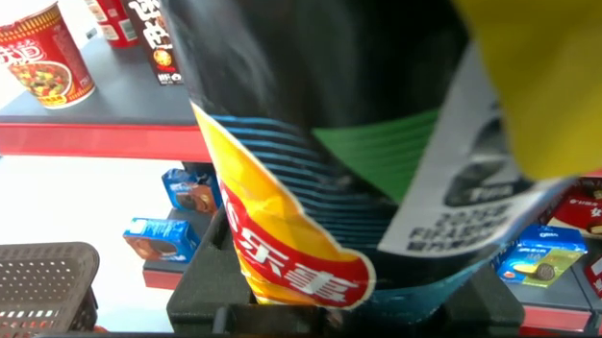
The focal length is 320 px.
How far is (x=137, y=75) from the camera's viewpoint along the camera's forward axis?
0.408 metres

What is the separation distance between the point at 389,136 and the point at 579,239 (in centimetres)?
65.9

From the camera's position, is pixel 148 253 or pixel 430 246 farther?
pixel 148 253

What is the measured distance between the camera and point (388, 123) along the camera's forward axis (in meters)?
0.036

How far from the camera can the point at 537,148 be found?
0.038m

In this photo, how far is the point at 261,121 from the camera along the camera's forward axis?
0.130 feet

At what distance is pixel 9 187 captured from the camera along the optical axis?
4.330 ft

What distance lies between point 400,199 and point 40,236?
1510 millimetres

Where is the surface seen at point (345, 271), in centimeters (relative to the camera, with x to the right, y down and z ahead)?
(0.7, 1.7, 5.4)

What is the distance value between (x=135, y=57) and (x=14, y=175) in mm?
1378

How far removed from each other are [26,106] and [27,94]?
0.025 meters

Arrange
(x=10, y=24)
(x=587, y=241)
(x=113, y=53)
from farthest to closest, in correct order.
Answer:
(x=587, y=241) > (x=113, y=53) > (x=10, y=24)

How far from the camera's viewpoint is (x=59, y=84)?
351 millimetres

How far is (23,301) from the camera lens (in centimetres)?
32.2

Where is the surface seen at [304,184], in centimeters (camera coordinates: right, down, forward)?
(0.0, 0.2, 4.3)

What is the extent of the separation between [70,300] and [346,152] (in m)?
0.322

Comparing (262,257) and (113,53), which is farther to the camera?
(113,53)

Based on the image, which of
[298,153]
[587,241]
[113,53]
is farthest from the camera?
[587,241]

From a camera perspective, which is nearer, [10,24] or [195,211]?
[10,24]

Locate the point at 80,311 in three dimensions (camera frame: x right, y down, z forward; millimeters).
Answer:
(-192, 124, 273)

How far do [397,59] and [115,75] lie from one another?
18.38 inches

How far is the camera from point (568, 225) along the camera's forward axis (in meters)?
0.621

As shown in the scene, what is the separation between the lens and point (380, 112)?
3.5cm
